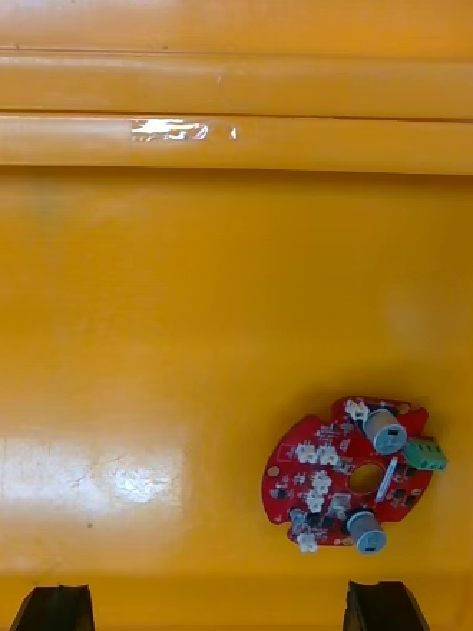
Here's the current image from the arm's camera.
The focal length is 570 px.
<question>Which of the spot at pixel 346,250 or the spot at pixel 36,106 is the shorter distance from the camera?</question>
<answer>Of the spot at pixel 36,106 and the spot at pixel 346,250, the one nearer the lens is the spot at pixel 36,106.</answer>
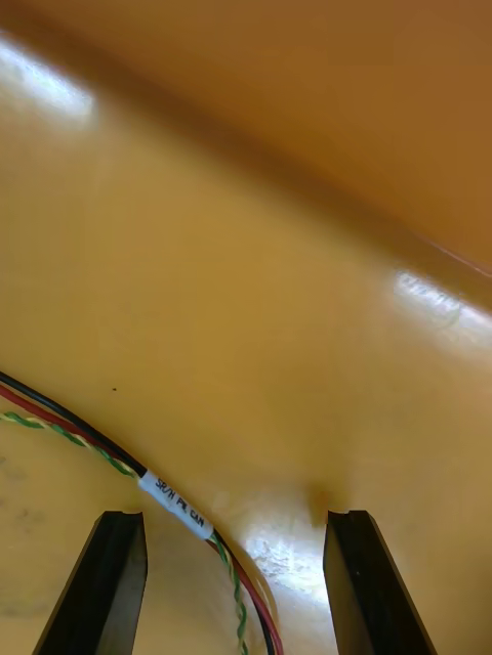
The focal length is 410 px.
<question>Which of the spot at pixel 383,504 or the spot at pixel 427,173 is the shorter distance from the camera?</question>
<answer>Of the spot at pixel 427,173 and the spot at pixel 383,504, the one nearer the lens is the spot at pixel 427,173.</answer>
